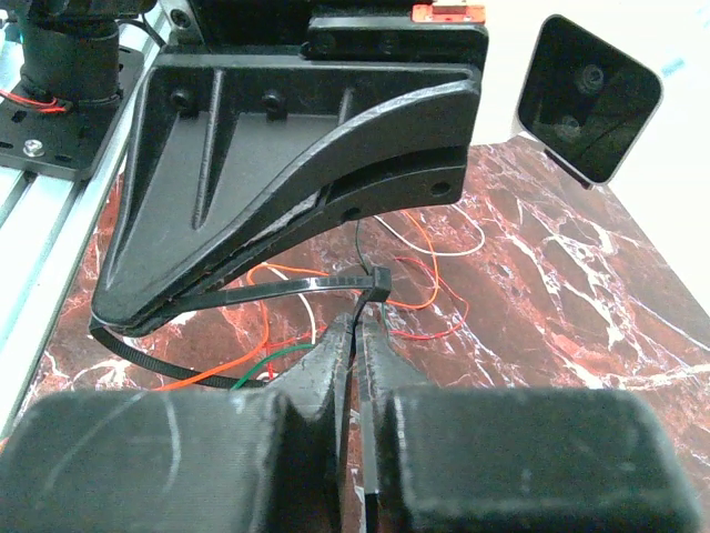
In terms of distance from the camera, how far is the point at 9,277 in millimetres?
249

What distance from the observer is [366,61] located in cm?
12.4

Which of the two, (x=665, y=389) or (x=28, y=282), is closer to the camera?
(x=28, y=282)

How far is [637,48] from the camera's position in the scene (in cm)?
12.4

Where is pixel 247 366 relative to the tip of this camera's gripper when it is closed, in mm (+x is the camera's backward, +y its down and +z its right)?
(-117, 41, -62)

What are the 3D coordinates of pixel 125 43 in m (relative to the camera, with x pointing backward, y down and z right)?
(-0.443, -0.232, -0.239)

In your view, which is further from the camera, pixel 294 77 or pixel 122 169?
pixel 122 169

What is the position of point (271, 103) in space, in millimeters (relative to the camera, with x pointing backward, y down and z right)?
(-132, -50, -26)

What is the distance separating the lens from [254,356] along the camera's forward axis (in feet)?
0.89

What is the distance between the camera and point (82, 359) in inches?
9.12

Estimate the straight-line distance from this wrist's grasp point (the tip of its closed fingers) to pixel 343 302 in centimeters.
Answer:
18.1

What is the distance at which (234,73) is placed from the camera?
129 millimetres

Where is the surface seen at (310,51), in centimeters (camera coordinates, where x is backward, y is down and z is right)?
(-12.3, -6.2, -1.4)

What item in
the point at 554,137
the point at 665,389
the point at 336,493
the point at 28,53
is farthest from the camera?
the point at 665,389

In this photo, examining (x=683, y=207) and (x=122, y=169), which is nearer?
(x=122, y=169)

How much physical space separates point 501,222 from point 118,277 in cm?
45.8

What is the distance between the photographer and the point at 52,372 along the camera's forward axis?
0.727 feet

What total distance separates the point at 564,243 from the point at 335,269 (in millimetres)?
332

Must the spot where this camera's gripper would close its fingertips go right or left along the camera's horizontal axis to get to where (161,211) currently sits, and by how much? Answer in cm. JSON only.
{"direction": "left", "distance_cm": 5.2}

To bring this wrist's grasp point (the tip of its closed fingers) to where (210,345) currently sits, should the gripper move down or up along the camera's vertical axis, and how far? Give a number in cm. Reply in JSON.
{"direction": "down", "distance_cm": 2.9}

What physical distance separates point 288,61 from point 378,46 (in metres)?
0.03

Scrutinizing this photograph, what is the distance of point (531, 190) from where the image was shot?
603 mm

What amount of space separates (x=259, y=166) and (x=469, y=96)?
0.206ft

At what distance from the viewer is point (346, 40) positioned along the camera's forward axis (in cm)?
11.9

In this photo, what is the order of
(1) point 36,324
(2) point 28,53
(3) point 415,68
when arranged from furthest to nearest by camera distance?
(2) point 28,53, (1) point 36,324, (3) point 415,68

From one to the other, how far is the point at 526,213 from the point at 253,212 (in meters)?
0.49

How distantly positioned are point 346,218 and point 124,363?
0.17 metres
